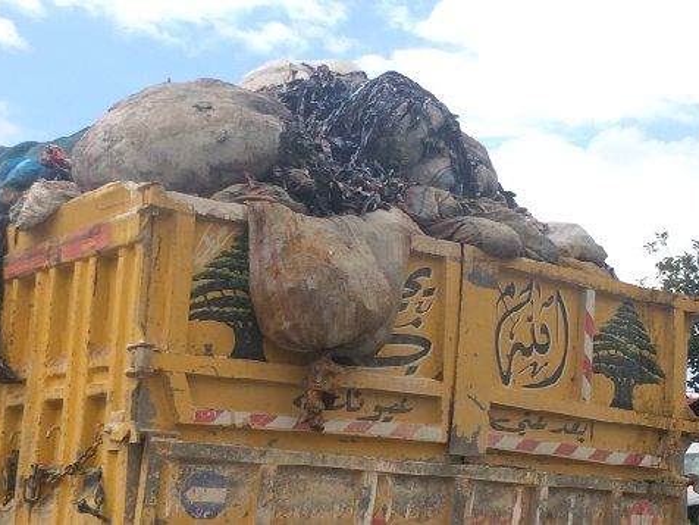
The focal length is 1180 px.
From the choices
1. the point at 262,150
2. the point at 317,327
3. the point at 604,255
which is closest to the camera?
the point at 317,327

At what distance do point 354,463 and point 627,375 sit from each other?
1.61 metres

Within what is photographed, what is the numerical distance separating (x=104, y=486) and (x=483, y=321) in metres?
1.62

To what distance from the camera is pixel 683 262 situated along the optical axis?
19.7 meters

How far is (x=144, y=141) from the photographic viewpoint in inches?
172

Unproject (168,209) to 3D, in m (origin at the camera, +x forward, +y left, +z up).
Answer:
(3.81, 0.59, 0.17)

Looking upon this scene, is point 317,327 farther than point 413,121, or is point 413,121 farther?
point 413,121

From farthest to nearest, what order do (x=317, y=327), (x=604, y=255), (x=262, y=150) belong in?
(x=604, y=255), (x=262, y=150), (x=317, y=327)

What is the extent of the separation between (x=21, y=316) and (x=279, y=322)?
1.24 meters

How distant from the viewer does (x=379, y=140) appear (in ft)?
18.0

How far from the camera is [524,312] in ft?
15.6

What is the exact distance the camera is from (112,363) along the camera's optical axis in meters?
3.84

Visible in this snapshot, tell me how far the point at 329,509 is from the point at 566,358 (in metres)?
1.37

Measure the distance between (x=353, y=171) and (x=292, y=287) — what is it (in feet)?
4.28

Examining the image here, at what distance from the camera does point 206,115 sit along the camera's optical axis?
4.47 meters

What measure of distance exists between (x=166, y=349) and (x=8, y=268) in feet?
3.92

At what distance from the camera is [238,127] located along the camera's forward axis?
4492 millimetres

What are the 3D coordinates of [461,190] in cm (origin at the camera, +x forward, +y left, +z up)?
(560, -53, 34)

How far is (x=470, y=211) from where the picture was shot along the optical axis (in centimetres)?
517

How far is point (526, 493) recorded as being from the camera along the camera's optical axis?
461 cm

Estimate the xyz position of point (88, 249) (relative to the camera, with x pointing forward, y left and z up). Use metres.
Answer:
(4.08, 0.91, 0.05)

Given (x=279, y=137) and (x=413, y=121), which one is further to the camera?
(x=413, y=121)

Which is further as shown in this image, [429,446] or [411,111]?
[411,111]
